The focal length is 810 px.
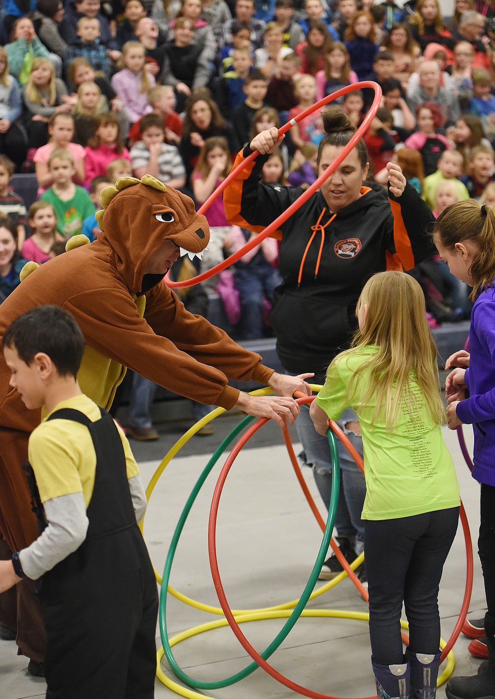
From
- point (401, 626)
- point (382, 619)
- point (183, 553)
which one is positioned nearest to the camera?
point (382, 619)

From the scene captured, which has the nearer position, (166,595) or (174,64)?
(166,595)

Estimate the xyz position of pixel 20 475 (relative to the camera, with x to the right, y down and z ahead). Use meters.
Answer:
(-0.74, 0.41, 2.62)

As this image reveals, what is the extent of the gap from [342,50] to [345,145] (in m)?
5.88

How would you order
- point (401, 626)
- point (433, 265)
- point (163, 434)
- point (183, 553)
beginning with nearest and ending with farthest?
point (401, 626)
point (183, 553)
point (163, 434)
point (433, 265)

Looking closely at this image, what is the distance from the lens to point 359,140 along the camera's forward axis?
321 centimetres

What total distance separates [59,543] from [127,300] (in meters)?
0.84

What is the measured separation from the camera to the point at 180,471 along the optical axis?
5.07m

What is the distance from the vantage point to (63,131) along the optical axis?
6535 millimetres

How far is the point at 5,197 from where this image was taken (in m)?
6.05

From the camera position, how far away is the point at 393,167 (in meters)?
2.96

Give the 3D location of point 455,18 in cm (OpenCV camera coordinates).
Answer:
(301, -477, 1166)

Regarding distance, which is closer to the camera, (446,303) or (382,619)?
(382,619)

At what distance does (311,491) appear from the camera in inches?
184

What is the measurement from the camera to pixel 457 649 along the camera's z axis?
3064 mm

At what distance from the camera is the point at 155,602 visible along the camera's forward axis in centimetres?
216

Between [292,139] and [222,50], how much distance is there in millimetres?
1931

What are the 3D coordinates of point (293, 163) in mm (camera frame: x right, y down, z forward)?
(420, -1683, 7328)

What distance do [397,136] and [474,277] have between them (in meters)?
6.09

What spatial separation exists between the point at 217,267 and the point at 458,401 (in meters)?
1.06

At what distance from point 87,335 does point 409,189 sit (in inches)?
53.7

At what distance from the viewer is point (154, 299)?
2893 mm

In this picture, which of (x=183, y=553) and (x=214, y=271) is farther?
(x=183, y=553)
